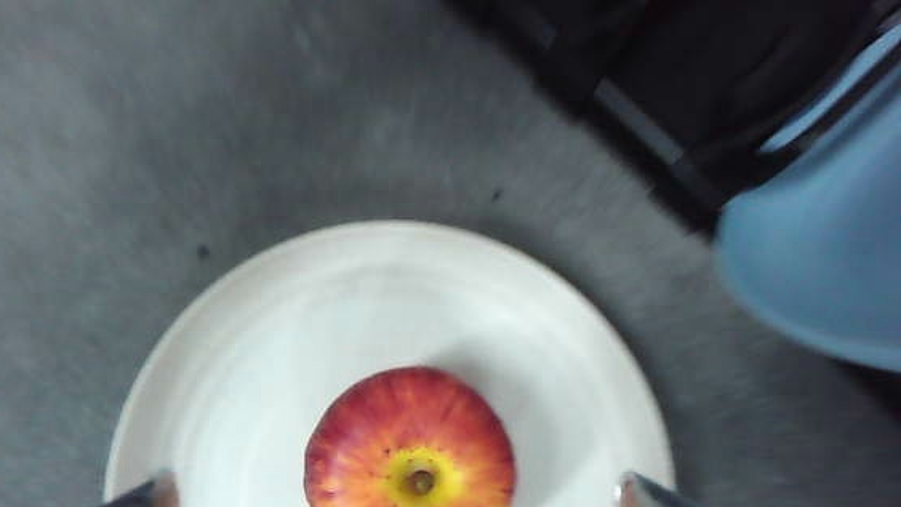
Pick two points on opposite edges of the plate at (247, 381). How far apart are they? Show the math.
True span ≈ 19.9 cm
Opposite edges: (106, 480), (671, 480)
Apparent span = 671 − 106 = 565 px
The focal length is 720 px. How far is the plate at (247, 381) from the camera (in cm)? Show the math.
Depth = focal length × true span / apparent span = 720 × 19.9 / 565 = 25.4 cm
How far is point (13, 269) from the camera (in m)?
0.299
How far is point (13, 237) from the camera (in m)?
0.301
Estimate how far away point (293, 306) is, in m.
0.274
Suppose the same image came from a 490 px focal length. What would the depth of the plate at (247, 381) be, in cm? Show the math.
Depth = focal length × true span / apparent span = 490 × 19.9 / 565 = 17.3 cm
